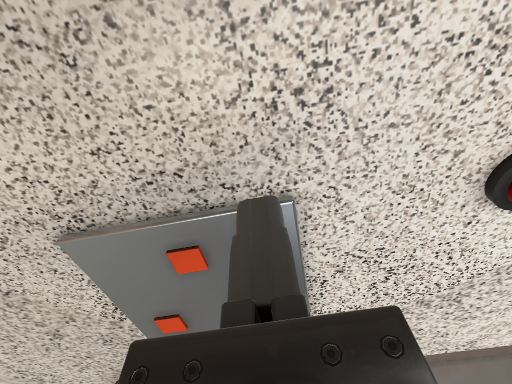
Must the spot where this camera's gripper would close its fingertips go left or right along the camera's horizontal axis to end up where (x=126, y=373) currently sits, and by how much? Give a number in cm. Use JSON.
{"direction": "left", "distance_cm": 3.3}

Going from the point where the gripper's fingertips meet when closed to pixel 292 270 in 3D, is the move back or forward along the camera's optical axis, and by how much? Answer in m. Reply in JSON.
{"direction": "back", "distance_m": 0.042}

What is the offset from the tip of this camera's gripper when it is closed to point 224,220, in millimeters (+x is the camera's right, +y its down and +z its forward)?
(-24, 11, 58)

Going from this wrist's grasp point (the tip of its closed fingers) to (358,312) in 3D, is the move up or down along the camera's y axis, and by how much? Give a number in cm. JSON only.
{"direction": "down", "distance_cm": 2.0}

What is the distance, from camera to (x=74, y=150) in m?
0.16

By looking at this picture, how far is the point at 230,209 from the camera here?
0.18 meters

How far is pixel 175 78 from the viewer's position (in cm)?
13.8

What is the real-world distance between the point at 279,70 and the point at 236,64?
2.2 cm

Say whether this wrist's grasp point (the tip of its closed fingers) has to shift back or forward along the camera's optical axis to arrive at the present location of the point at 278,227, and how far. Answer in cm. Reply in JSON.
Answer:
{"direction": "back", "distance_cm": 2.5}

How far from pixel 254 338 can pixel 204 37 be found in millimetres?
129

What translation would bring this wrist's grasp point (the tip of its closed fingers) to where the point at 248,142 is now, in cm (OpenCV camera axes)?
(-0.7, -3.9, 3.1)

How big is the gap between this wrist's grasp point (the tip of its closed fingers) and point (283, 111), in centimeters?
6.0

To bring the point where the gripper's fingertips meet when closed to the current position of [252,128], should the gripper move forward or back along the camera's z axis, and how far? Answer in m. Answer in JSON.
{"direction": "forward", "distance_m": 0.026}

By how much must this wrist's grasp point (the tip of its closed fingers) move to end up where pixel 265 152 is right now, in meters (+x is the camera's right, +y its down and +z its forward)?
(0.004, -0.034, 0.035)

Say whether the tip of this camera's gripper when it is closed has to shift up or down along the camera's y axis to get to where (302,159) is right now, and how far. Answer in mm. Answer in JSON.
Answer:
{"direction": "up", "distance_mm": 30}

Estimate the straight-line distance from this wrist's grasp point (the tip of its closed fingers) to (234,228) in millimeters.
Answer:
67

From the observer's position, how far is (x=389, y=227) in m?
0.21

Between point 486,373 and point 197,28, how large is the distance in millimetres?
3720

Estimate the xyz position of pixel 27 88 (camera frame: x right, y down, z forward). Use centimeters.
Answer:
(-12.0, -5.4, 13.8)

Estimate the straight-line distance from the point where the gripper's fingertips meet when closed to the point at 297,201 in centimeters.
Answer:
6.6
